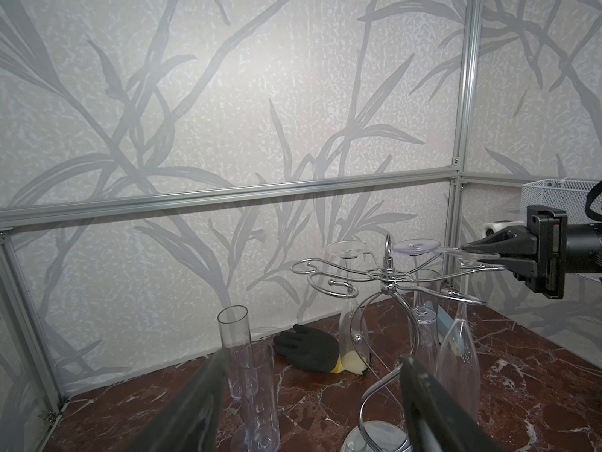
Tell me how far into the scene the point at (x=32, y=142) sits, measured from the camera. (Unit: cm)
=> 50.4 centimeters or so.
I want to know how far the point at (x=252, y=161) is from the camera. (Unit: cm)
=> That's 65.2 centimeters.
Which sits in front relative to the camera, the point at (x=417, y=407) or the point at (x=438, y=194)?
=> It looks like the point at (x=417, y=407) is nearer.
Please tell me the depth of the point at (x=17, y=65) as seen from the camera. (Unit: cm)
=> Maybe 47.5 centimeters.
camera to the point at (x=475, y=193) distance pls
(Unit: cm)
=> 83.3 centimeters from the camera.
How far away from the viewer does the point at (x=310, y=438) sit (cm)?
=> Around 46.0 centimeters.
